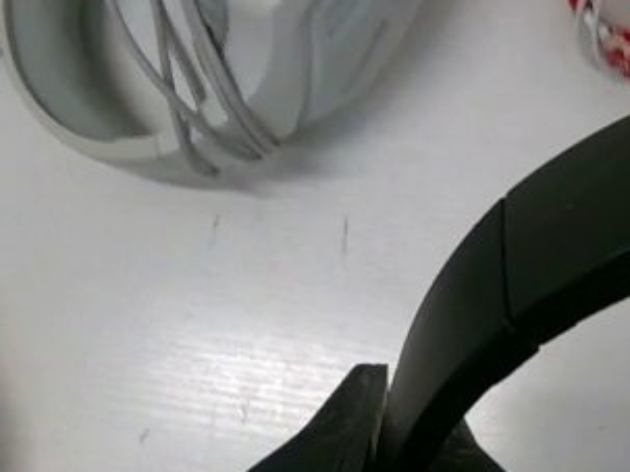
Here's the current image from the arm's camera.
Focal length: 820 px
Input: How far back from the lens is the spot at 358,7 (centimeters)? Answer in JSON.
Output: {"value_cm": 32.8}
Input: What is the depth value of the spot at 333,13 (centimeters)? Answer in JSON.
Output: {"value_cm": 32.4}
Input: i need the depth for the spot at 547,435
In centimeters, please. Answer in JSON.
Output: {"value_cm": 33.8}
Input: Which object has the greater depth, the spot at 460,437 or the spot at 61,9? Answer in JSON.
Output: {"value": "spot at 61,9"}
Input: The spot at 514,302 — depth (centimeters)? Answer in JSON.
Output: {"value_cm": 7.7}
